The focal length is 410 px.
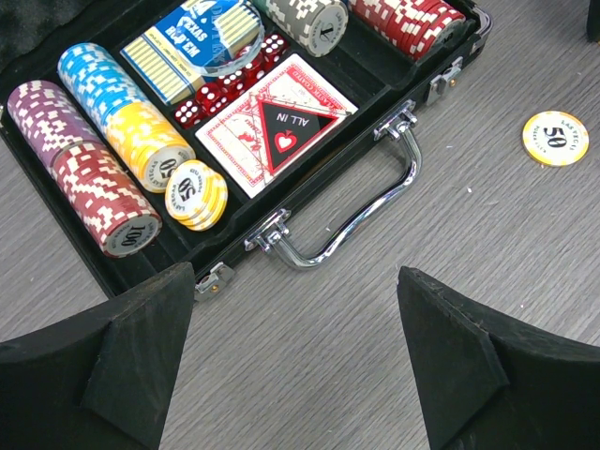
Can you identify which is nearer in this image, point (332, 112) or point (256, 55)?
point (332, 112)

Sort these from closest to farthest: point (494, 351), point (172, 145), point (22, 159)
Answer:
point (494, 351) → point (172, 145) → point (22, 159)

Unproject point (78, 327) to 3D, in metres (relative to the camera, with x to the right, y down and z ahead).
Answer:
(-0.048, 0.022, 0.087)

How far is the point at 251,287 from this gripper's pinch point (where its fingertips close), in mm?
118

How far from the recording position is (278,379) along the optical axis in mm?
242

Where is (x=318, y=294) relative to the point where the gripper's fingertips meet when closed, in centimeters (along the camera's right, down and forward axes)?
(1.4, 2.5, 10.5)

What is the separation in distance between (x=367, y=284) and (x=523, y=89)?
175 millimetres

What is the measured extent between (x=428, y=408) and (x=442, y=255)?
0.151 metres

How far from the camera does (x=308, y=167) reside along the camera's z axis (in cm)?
24.5

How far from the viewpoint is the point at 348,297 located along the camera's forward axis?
251 millimetres

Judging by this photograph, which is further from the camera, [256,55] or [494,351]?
[256,55]

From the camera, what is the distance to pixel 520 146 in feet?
0.872

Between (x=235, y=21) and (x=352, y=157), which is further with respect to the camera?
(x=235, y=21)

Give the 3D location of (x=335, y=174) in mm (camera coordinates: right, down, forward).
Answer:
(23, -32, 259)

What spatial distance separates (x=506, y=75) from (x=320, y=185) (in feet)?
0.519

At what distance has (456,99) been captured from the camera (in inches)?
11.13

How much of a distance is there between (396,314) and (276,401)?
0.289ft

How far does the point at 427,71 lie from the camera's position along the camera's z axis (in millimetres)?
254

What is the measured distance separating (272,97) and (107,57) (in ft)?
0.403

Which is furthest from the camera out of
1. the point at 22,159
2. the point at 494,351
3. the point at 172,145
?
the point at 22,159

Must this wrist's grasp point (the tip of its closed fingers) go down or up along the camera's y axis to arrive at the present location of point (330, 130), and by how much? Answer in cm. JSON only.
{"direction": "up", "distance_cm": 7.7}

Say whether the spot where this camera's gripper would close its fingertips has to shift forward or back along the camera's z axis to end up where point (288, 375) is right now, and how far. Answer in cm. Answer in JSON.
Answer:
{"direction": "forward", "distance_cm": 9.3}

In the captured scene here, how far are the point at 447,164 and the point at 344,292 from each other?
0.110 meters

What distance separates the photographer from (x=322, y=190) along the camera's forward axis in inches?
10.60

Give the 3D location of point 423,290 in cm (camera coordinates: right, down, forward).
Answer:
(3.6, 1.9, 11.9)

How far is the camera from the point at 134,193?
252 millimetres

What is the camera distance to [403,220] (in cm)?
26.1
